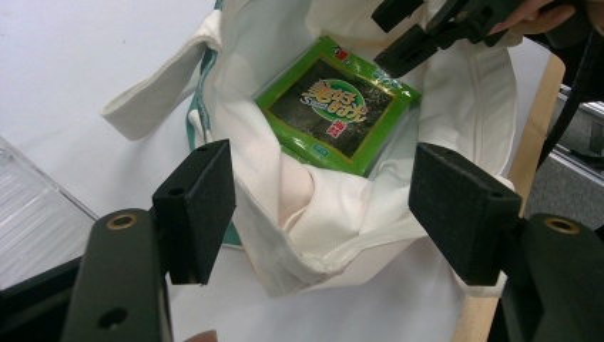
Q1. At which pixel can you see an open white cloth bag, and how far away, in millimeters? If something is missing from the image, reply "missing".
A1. (470, 86), 276 millimeters

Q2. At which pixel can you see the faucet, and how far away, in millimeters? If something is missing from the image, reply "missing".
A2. missing

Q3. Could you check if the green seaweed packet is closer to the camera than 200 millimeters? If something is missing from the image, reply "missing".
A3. nope

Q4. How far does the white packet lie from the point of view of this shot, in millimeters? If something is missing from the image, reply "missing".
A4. missing

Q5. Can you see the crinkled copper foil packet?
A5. nope

